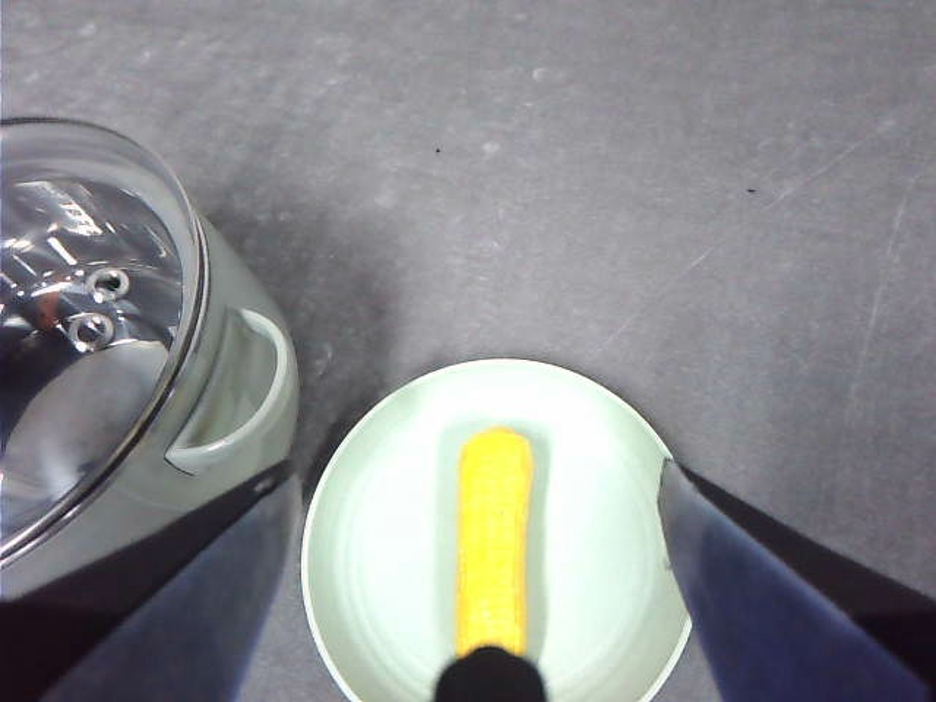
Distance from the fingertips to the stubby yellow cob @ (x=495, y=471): 8 inches.
